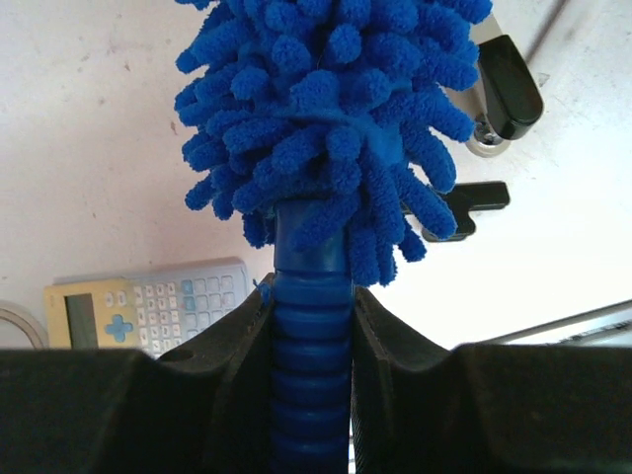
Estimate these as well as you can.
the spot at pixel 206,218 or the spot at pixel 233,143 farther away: the spot at pixel 206,218
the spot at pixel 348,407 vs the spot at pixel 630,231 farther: the spot at pixel 630,231
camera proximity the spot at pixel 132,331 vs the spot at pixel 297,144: the spot at pixel 297,144
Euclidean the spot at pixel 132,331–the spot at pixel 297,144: 26.8 cm
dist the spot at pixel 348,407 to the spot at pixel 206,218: 23.5 cm
